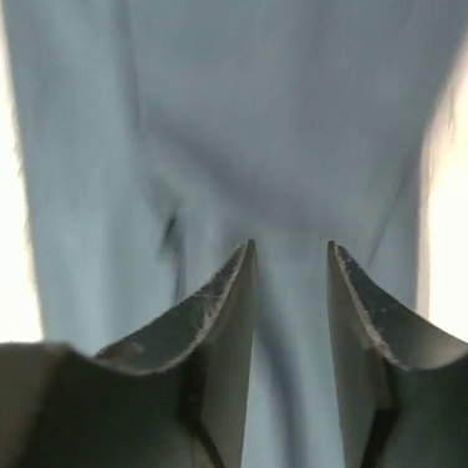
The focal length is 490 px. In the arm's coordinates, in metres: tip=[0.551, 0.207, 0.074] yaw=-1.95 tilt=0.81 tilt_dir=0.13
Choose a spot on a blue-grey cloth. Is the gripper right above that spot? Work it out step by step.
Blue-grey cloth: at (233, 57)
Where the gripper would land: (358, 214)
Offset right in the image ≈ -0.059 m
Offset up in the image ≈ 0.066 m
Image right, in the arm's axes = (cos(yaw), sin(yaw)) = (cos(-1.95), sin(-1.95)) = (-0.370, -0.929)
Image up, in the arm's axes = (-sin(yaw), cos(yaw)) = (0.929, -0.370)
Move = offset right * image right + offset up * image up = -0.059 * (-0.370, -0.929) + 0.066 * (0.929, -0.370) = (0.083, 0.030) m
Goal = tip + move = (0.551, 0.207) + (0.083, 0.030) = (0.634, 0.237) m
Length of the move = sqrt(0.083^2 + 0.030^2) = 0.088 m
Lined up (within 0.02 m)? 0.088 >= 0.02, so no
